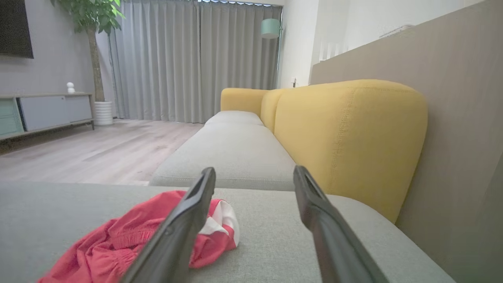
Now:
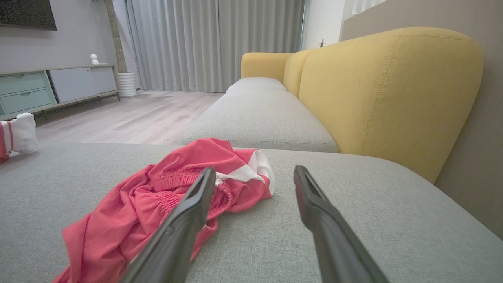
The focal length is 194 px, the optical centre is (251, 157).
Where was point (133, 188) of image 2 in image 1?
[90, 247]
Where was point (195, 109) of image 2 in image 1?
[173, 139]
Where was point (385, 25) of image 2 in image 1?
[346, 72]
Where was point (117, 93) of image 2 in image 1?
[91, 122]
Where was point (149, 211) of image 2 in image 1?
[104, 274]
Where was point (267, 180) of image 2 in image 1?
[231, 231]
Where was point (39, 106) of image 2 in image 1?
[4, 134]
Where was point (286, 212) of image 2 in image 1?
[249, 264]
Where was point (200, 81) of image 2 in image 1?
[180, 112]
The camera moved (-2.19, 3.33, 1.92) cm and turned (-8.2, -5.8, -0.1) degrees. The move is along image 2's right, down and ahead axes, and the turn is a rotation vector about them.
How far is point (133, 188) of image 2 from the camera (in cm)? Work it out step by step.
In image 1: (90, 247)
Lens distortion: too large to triangulate
Estimated depth ≈ 23.0 cm
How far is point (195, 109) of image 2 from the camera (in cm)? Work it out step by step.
In image 1: (173, 139)
Lens distortion: small
Without the rotation = (173, 139) rotated by (8.2, 5.8, 0.1) degrees = (194, 111)
Parallax in y = 111 - 109 = 2 px, too small to triangulate
Estimated depth ≈ 242.1 cm
